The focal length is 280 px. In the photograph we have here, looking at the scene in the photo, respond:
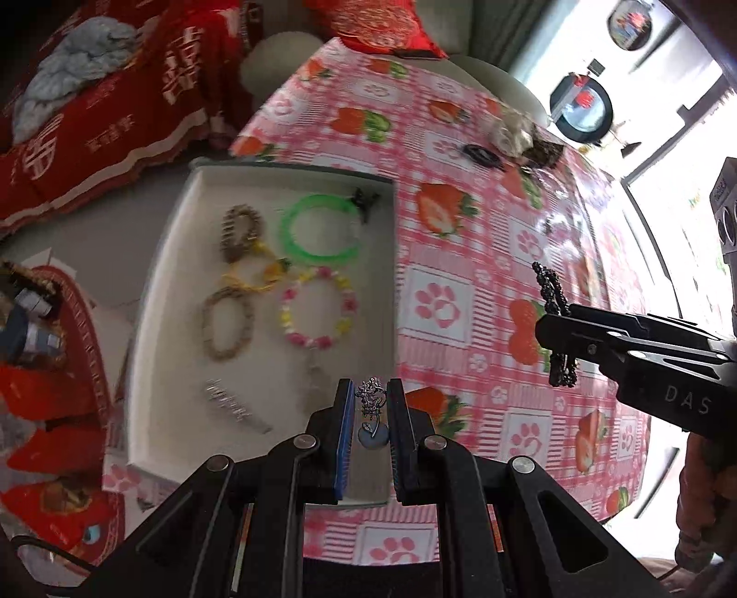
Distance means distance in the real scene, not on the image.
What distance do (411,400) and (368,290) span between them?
0.343ft

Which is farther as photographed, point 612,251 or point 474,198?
point 612,251

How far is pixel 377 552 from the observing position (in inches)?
7.31

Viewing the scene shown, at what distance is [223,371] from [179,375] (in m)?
0.043

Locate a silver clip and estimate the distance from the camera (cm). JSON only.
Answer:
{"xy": [235, 405], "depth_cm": 19.9}

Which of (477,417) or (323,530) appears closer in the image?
(323,530)

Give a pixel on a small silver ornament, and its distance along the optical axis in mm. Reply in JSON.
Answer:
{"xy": [371, 397], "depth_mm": 126}

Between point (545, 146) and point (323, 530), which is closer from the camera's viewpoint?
point (323, 530)

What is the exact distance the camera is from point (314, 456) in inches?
2.99

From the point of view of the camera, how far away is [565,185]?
409mm

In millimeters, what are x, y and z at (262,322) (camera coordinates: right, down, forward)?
(-90, 6, 223)

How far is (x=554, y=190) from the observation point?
39.1cm

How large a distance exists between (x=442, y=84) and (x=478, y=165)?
0.270 m

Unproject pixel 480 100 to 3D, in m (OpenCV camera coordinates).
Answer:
(0.230, -0.456, 0.443)

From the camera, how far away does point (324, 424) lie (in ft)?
0.299

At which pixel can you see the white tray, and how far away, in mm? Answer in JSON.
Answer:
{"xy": [184, 221], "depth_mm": 226}

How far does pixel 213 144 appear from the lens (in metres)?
0.735

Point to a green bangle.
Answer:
[318, 230]

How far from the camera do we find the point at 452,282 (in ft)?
0.918

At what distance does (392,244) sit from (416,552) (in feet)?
0.945

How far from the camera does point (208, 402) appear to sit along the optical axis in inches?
7.69
